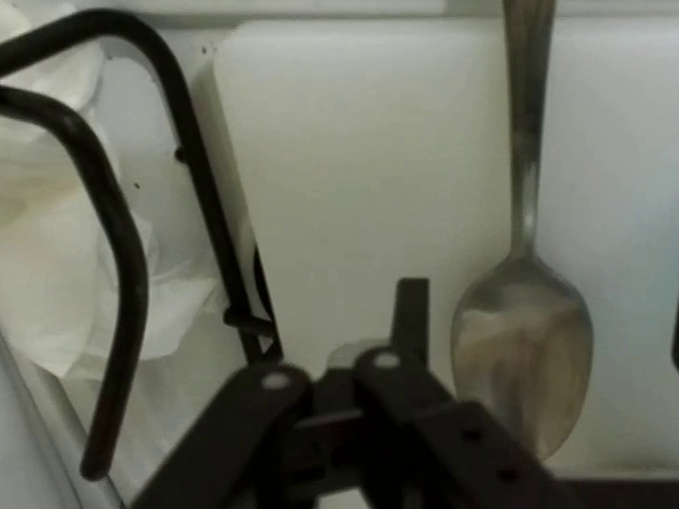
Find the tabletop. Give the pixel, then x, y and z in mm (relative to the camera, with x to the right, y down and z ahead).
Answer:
(372, 149), at (9, -28, 184)

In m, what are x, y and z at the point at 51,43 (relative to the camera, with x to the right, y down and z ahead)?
(-0.067, -0.050, 0.173)

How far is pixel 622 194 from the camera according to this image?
0.566ft

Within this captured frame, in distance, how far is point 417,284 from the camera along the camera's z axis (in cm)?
15.8

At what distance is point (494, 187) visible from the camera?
18.2 cm

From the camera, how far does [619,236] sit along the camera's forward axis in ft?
0.591

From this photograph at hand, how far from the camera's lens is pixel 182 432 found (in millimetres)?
301

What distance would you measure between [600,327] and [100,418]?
0.457 ft

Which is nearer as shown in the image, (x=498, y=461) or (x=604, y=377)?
(x=498, y=461)

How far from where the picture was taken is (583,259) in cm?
18.7

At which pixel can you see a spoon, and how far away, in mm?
[524,282], 185 mm

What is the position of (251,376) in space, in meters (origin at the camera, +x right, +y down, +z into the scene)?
(-0.014, 0.020, 0.119)

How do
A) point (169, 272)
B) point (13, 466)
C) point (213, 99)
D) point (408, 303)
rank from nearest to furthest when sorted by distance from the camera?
point (408, 303) < point (213, 99) < point (169, 272) < point (13, 466)

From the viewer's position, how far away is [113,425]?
0.184 m

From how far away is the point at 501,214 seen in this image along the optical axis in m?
0.186

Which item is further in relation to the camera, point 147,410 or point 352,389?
point 147,410

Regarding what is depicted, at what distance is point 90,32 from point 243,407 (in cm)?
11.5

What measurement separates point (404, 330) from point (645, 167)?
0.080 meters

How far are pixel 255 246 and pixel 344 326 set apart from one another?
0.144 feet
